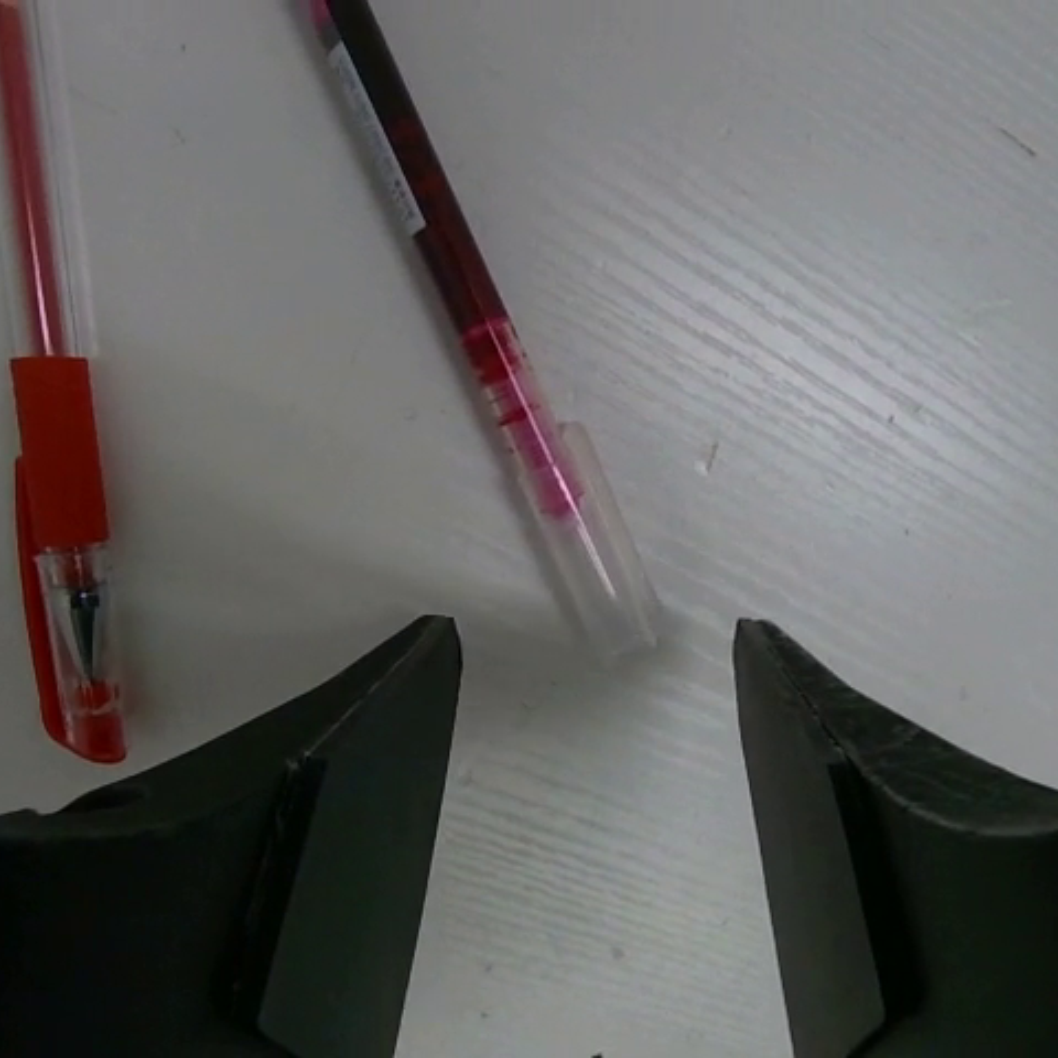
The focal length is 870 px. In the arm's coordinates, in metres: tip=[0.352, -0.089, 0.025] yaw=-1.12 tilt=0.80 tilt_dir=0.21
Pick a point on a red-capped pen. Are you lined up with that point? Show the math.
Red-capped pen: pixel (49, 375)
Spot straight below the gripper: (578, 619)
Gap right in the picture ≈ -0.083 m
Gap up in the picture ≈ 0.045 m
Picture right, in the arm's axes = (cos(yaw), sin(yaw)) = (cos(-1.12), sin(-1.12)) = (0.436, -0.900)
Picture up, in the arm's axes = (-sin(yaw), cos(yaw)) = (0.900, 0.436)
Move = gap right × picture right + gap up × picture up = -0.083 × (0.436, -0.900) + 0.045 × (0.900, 0.436) = (0.004, 0.094) m
Target = tip + move = (0.352, -0.089) + (0.004, 0.094) = (0.356, 0.005) m
Length of the move = √(0.004² + 0.094²) = 0.094 m
Lined up (within 0.02 m)? 0.094 ≥ 0.02, so no
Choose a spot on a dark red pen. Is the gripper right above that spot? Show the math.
Dark red pen: pixel (468, 309)
Spot straight below the gripper: (578, 619)
Gap right in the picture ≈ -0.019 m
Gap up in the picture ≈ 0.056 m
Picture right, in the arm's axes = (cos(yaw), sin(yaw)) = (cos(-1.12), sin(-1.12)) = (0.436, -0.900)
Picture up, in the arm's axes = (-sin(yaw), cos(yaw)) = (0.900, 0.436)
Move = gap right × picture right + gap up × picture up = -0.019 × (0.436, -0.900) + 0.056 × (0.900, 0.436) = (0.042, 0.042) m
Target = tip + move = (0.352, -0.089) + (0.042, 0.042) = (0.394, -0.047) m
Length of the move = √(0.042² + 0.042²) = 0.059 m
Lined up (within 0.02 m)? 0.059 ≥ 0.02, so no
